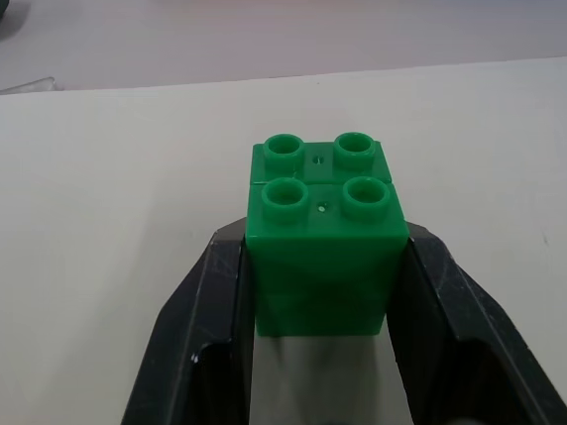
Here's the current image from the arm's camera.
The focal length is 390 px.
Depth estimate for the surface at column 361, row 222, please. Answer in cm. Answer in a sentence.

The z-distance from the camera to the surface at column 361, row 222 is 7.5 cm.

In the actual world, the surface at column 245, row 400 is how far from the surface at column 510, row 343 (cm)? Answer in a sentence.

The segment joining the surface at column 245, row 400 and the surface at column 510, row 343 has a length of 5.0 cm.

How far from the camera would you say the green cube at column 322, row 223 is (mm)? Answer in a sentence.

The green cube at column 322, row 223 lies at roughly 76 mm from the camera.

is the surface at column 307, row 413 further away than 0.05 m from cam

yes

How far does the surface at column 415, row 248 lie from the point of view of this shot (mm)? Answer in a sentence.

Seen from the camera, the surface at column 415, row 248 lies at a depth of 76 mm.

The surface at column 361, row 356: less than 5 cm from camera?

no

